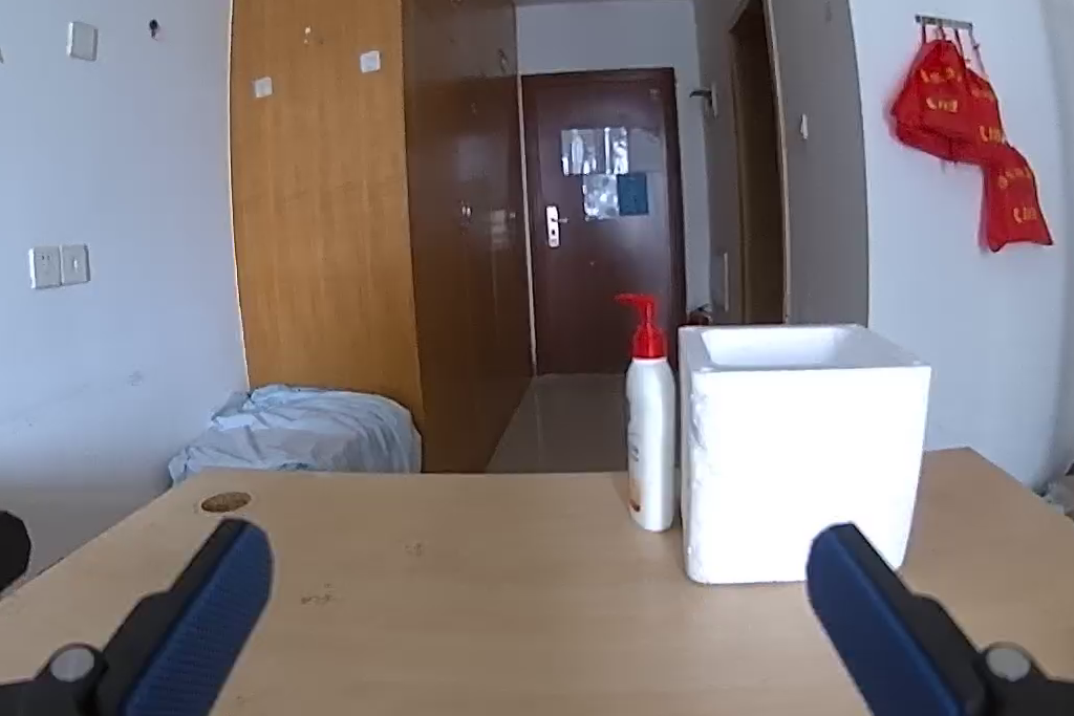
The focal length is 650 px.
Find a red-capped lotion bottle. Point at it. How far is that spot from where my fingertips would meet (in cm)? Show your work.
Where the fingertips would meet: at (544, 517), depth ≈ 12.9 cm
Red-capped lotion bottle: at (649, 435), depth ≈ 50.8 cm
Ahead = object depth - fingertip depth = 50.8 - 12.9 = 37.9 cm
Right of the fingertips ≈ 8.8 cm
Down from the fingertips ≈ 4.0 cm
Straight-line distance = √(ahead² + right² + down²) = √(37.9² + 8.8² + 4.0²) = 39.1 cm
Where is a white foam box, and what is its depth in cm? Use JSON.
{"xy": [799, 456], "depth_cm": 39.7}
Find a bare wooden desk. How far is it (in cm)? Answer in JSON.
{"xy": [495, 676], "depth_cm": 34.5}
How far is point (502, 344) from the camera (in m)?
3.154
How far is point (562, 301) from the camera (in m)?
4.213
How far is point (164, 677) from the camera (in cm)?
6.8
